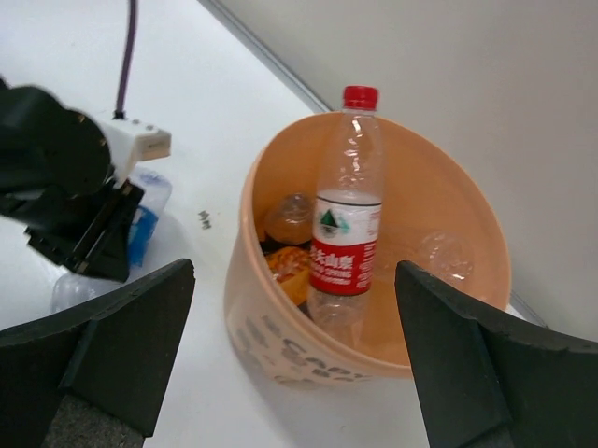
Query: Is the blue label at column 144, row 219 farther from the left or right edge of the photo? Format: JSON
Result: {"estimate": "right"}
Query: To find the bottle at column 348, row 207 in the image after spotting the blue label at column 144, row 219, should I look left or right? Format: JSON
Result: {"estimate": "right"}
